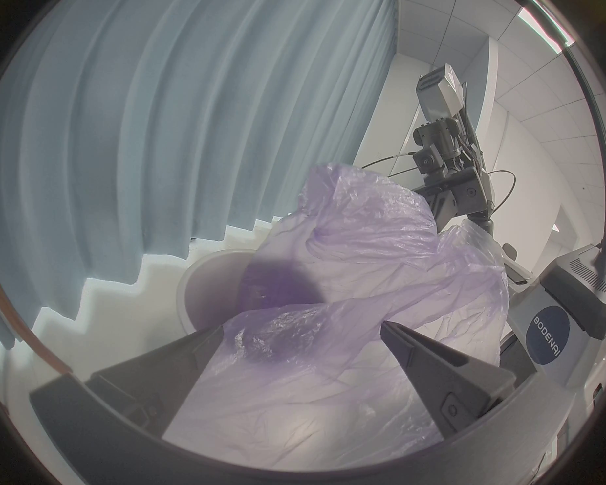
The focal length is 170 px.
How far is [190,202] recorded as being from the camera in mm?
413

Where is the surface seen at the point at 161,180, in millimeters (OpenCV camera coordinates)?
(-374, -165, 351)

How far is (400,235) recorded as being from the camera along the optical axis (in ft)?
0.346

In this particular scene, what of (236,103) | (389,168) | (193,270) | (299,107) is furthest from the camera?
(389,168)

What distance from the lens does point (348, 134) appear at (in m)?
1.531

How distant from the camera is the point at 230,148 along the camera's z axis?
0.483 m

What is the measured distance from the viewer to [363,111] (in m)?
1.602

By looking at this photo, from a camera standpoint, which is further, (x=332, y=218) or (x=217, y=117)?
(x=217, y=117)

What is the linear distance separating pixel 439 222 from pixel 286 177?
867 mm

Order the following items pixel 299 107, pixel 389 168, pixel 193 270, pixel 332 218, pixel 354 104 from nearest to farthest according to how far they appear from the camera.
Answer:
pixel 332 218
pixel 193 270
pixel 299 107
pixel 354 104
pixel 389 168

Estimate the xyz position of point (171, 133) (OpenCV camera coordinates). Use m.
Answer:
(-0.324, -0.269, 0.304)

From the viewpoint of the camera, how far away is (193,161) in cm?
35.8

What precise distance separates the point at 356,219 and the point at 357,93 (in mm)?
1760

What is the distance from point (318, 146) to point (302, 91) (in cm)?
44.7

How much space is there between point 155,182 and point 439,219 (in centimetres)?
58.1

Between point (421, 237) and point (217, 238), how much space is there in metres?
0.679

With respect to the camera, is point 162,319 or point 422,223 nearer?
point 422,223

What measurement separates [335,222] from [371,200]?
28 mm

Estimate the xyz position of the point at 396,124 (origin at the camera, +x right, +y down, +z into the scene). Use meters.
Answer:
(1.368, -1.709, 1.968)

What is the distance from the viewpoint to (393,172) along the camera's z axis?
225.2cm

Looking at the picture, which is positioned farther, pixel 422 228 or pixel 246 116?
pixel 246 116

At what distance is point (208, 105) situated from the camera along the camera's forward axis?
0.304m

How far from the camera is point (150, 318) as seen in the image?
307mm
